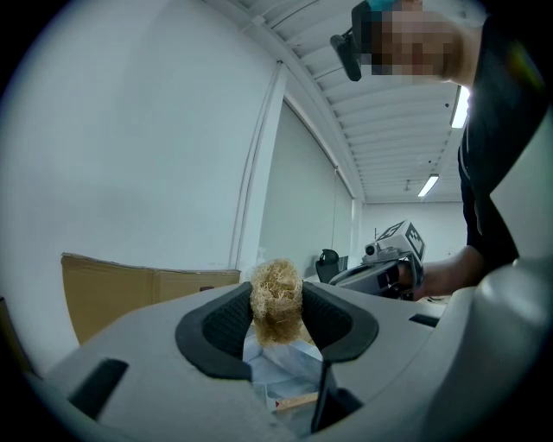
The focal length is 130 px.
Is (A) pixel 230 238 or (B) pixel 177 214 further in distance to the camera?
(A) pixel 230 238

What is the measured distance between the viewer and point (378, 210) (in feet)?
11.288

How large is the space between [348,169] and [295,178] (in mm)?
1851

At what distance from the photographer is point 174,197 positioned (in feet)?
1.184

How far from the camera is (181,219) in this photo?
1.249 feet

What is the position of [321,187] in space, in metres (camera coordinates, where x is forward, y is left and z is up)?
(1.701, -0.629, 0.430)

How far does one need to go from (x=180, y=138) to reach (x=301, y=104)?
144.9 cm

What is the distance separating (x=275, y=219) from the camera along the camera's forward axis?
99.8cm

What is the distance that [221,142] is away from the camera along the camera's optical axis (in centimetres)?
48.6

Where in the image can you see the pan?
[281, 372]

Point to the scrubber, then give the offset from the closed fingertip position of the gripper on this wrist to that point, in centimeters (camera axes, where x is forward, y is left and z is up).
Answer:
[276, 303], offset (-2.6, 0.7, -0.7)

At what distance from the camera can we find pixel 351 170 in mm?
2417

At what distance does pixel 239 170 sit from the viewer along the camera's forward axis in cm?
55.8

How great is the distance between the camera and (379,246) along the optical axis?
19.3 cm

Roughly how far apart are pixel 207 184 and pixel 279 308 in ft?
1.608

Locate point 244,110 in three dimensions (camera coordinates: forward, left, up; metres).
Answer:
(0.565, 0.164, 0.582)

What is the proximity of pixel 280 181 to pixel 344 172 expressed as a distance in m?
2.022

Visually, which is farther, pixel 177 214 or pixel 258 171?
pixel 258 171

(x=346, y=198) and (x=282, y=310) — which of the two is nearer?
(x=282, y=310)
